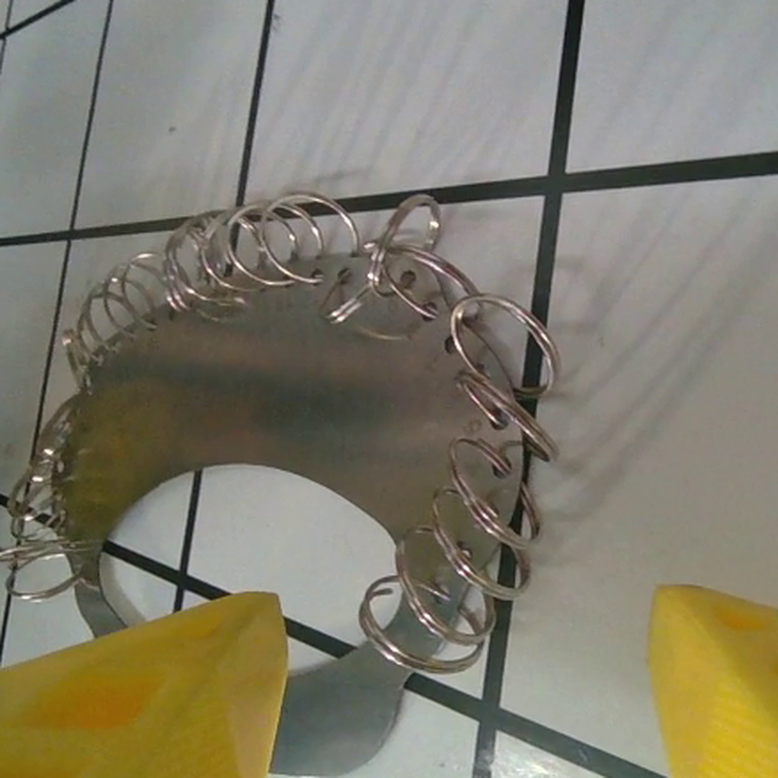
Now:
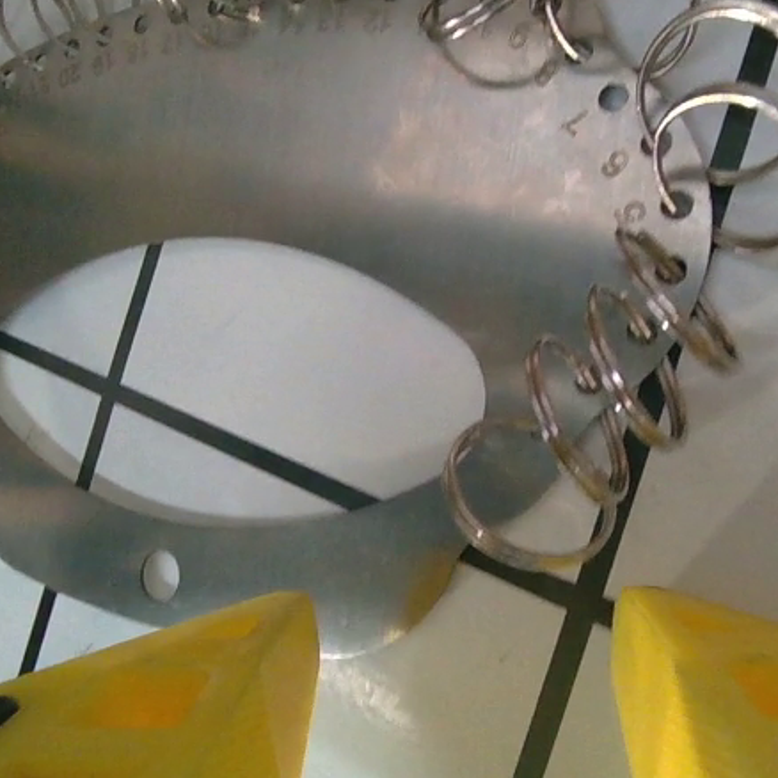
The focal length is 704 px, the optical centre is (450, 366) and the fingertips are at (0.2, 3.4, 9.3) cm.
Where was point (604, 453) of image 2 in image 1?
[480, 599]
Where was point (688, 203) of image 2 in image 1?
[506, 416]
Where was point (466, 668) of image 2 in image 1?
[419, 775]
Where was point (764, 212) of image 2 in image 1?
[553, 419]
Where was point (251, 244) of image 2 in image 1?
[250, 467]
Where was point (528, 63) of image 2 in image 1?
[401, 323]
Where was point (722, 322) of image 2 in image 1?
[535, 503]
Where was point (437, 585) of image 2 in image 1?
[393, 710]
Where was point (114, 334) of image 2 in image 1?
[180, 539]
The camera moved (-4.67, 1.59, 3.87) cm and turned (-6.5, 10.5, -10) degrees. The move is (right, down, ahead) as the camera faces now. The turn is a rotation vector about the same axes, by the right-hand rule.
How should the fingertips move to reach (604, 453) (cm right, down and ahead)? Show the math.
Same point in image 1: (480, 599)
Lens distortion: small
With the camera's turn undone = (480, 599) rotated by (6.5, -10.5, 10) degrees = (318, 506)
Disparity in x = 318 - 604 = -286 px
Pixels from centre = 318 - 450 = -132 px
Depth = (focal length * move right - pixels from centre * move ahead) / disparity = (704 * (-4.67) - (-132) * 3.87) / (-286) = (-3287.68 - (-510.84)) / (-286) = -2776.84 / (-286) = 9.7 cm
Right of the camera = (x - centre x) * depth / focal length = (604 - 450) * 9.7 / 704 = 2.1 cm
Down from the camera = (y - centre y) * depth / focal length = (453 - 366) * 9.7 / 704 = 1.2 cm
Offset = (right, down, depth) - fingertips = (2.1, 1.2, 9.7) - (0.2, 3.4, 9.3) = (1.9, -2.2, 0.4) cm
Between the fingers? maybe
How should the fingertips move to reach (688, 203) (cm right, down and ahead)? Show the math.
Same point in image 1: (506, 416)
Lens distortion: small
With the camera's turn undone = (506, 416) rotated by (6.5, -10.5, 10) degrees = (375, 334)
Disparity in x = 375 - 688 = -313 px
Pixels from centre = 375 - 450 = -75 px
Depth = (focal length * move right - pixels from centre * move ahead) / disparity = (704 * (-4.67) - (-75) * 3.87) / (-313) = (-3287.68 - (-290.25)) / (-313) = -2997.43 / (-313) = 9.6 cm
Right of the camera = (x - centre x) * depth / focal length = (688 - 450) * 9.6 / 704 = 3.2 cm
Down from the camera = (y - centre y) * depth / focal length = (203 - 366) * 9.6 / 704 = -2.2 cm
Offset = (right, down, depth) - fingertips = (3.2, -2.2, 9.6) - (0.2, 3.4, 9.3) = (3.0, -5.6, 0.3) cm
Between the fingers? no
